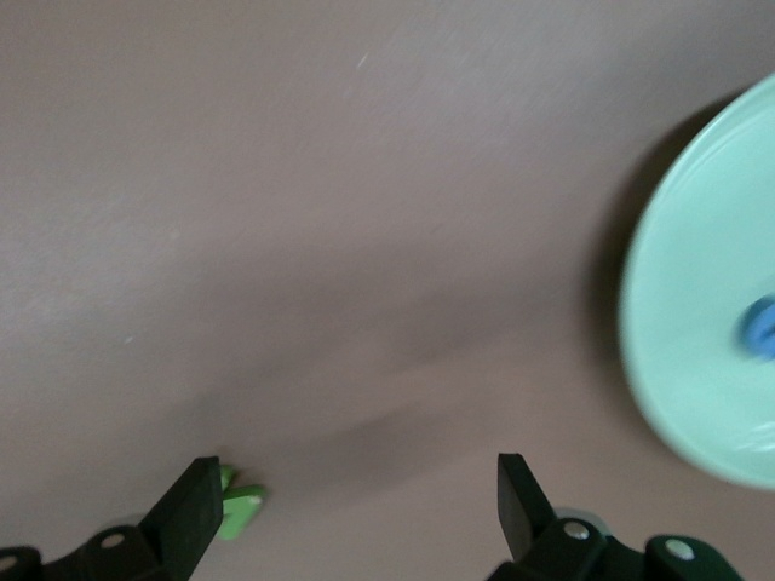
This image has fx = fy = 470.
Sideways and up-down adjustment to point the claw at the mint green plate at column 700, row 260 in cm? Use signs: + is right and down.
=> [15.8, -6.8]
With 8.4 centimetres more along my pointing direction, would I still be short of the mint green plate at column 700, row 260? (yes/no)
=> No
